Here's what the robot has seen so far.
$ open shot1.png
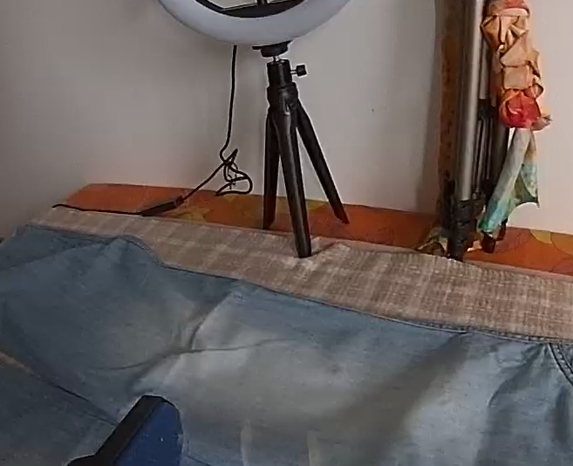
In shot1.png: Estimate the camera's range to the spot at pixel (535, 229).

~56.5cm.

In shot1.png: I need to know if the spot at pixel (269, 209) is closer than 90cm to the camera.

Yes.

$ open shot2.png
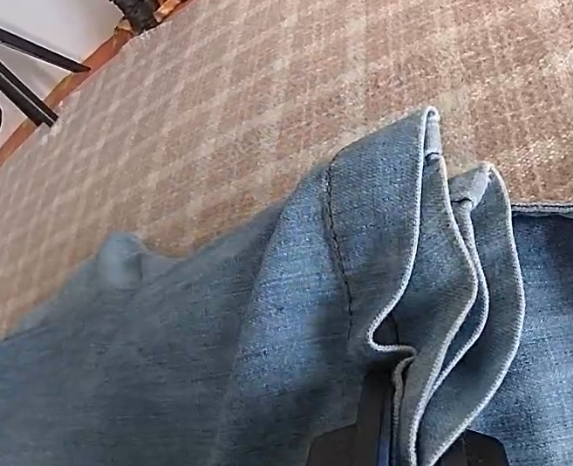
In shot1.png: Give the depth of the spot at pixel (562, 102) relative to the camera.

~47.7cm.

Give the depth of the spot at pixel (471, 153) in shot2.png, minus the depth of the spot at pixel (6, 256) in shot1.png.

-53.3cm.

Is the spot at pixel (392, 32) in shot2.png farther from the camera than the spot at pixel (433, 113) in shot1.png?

No.

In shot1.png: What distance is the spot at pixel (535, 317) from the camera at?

~44.5cm.

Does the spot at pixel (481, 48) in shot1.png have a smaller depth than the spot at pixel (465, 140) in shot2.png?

No.

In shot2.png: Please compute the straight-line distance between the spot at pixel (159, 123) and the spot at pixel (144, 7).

~16.8cm.

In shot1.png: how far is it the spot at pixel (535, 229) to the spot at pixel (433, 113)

~17.9cm.

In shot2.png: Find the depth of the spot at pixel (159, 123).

~36.5cm.

